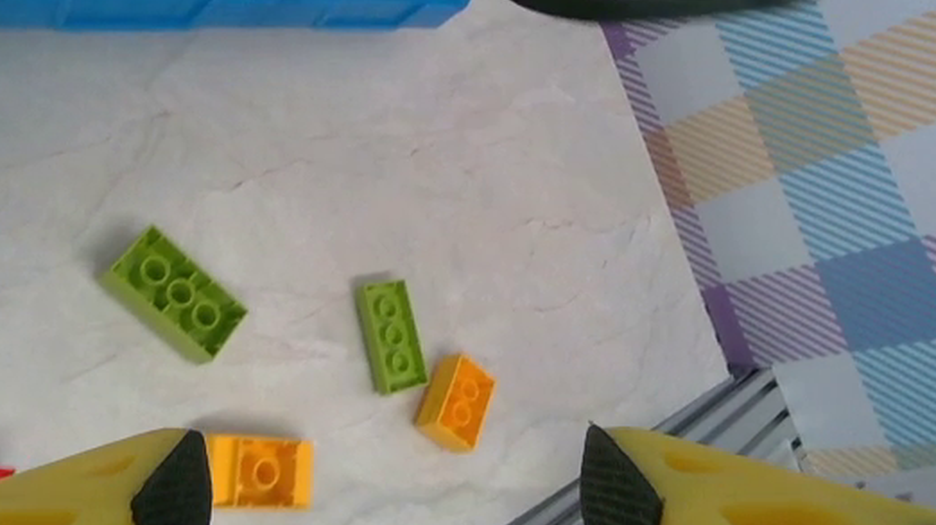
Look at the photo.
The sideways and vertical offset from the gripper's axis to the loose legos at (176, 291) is 102 mm left and 114 mm down.
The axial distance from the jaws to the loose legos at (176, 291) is 214 mm.
